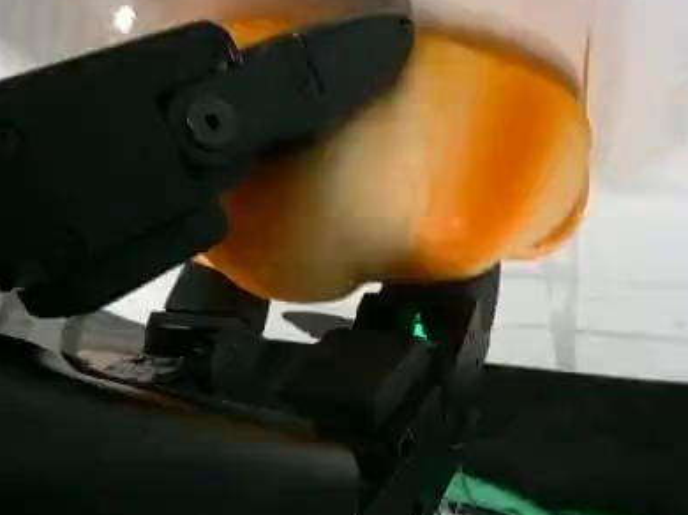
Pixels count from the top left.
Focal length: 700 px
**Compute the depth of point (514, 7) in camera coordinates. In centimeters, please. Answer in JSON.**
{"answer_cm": 12.0}

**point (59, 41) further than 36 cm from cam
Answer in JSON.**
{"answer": false}

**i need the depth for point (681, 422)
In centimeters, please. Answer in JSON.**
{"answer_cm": 70.0}

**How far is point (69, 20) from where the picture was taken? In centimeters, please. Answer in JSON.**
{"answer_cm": 15.0}

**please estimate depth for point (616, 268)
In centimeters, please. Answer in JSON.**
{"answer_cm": 24.6}

